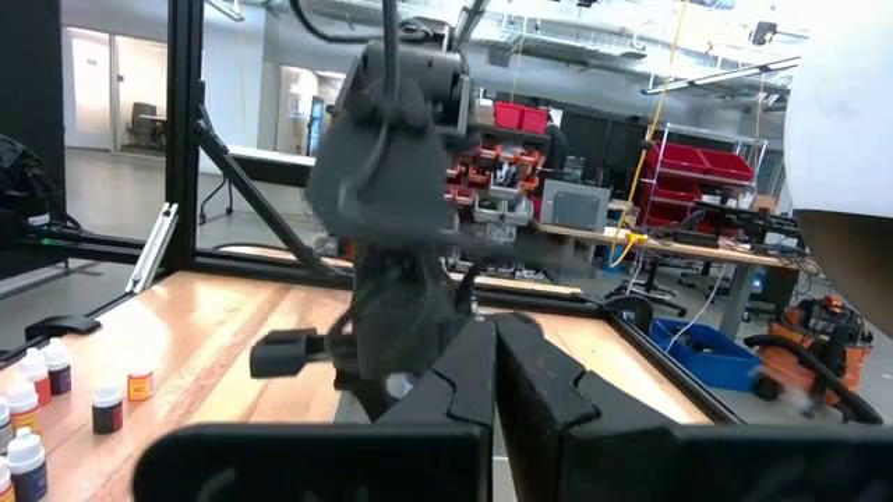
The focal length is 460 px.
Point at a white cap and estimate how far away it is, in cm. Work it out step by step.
Location: (25, 453)
Edges: (25, 427), (25, 472)
Apparent size = 472 - 427 = 45 px
True size: about 2.6 cm
Distance from the camera = focal length * true size / apparent size = 460 * 2.6 / 45 = 26.6 cm
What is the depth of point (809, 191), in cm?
15.5
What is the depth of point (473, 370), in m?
0.074
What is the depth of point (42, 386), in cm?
36.9
